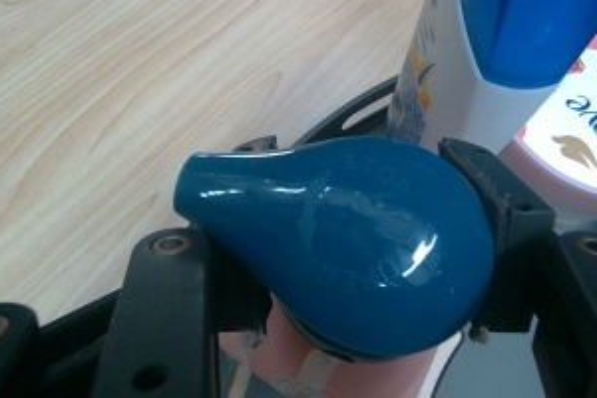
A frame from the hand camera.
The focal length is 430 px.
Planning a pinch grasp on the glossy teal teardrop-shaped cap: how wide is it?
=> 45 millimeters
